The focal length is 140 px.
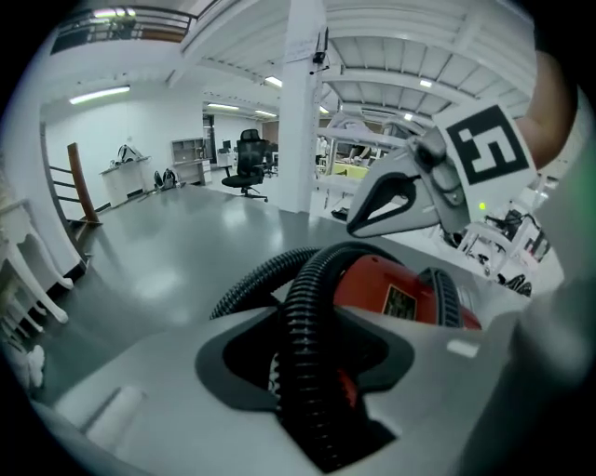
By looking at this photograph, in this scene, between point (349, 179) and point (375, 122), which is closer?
point (349, 179)

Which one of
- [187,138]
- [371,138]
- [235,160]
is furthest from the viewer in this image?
[235,160]

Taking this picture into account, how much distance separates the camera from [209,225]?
41.78 inches

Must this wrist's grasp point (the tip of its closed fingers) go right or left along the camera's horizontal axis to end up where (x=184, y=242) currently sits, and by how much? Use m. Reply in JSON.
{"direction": "left", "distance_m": 0.869}

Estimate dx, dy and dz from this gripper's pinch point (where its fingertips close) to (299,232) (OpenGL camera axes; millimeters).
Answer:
(-34, 86, -927)

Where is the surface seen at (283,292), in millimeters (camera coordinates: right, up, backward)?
(-87, -249, -604)

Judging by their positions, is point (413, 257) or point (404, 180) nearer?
point (404, 180)

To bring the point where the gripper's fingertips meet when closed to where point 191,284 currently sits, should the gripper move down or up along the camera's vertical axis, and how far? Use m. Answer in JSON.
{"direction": "down", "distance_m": 0.185}

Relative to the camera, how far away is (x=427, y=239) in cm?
136.1

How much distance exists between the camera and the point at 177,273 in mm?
618

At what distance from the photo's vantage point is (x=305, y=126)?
906 mm

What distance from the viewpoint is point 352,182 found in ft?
4.023

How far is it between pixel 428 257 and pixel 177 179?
4.170 metres

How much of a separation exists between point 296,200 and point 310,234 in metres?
0.389

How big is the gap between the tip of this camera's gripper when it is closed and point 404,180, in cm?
15.6

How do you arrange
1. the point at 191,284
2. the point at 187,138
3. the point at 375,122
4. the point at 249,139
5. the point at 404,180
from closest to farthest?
the point at 404,180 → the point at 191,284 → the point at 249,139 → the point at 187,138 → the point at 375,122

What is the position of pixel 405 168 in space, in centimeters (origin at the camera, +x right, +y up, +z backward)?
(10.7, 7.2, -11.8)

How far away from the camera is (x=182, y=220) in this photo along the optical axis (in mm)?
1104

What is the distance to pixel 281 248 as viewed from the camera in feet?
2.855

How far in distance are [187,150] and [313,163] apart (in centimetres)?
400.8

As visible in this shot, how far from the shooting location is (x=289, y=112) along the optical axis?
865 mm

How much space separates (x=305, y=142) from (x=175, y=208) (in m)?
1.658

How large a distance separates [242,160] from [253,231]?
1.691 m

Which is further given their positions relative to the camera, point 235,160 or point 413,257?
point 235,160

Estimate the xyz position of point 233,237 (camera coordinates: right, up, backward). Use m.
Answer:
(-0.495, -0.002, -0.938)

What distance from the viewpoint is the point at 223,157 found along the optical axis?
5632 millimetres

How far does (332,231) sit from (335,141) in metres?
1.130
